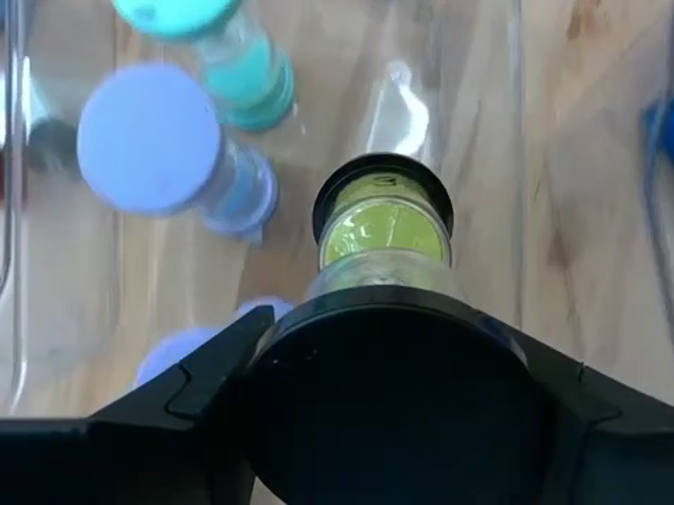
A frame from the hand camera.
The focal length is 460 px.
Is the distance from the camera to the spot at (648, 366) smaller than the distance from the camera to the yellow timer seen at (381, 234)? no
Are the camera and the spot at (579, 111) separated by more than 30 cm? no
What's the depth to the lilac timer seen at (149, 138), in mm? roughly 131 mm
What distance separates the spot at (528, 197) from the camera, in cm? roughly 22.6 cm
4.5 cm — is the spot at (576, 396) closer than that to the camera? no
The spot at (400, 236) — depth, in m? roughly 0.119 m
